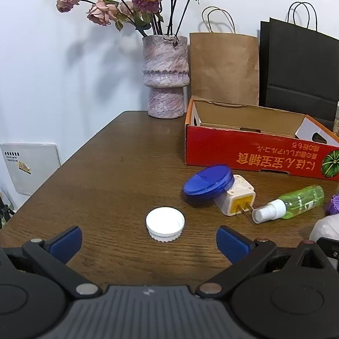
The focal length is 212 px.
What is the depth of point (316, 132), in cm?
38.0
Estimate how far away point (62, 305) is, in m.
0.048
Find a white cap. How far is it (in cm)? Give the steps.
Pixel: (165, 223)
Opposite edges: (145, 224), (184, 224)
Apparent size = 184 − 145 = 39 px
Real size ≈ 4.0 cm
Depth = focal length × real size ÷ apparent size = 212 × 4.0 ÷ 39 = 21.7 cm
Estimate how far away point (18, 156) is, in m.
0.951
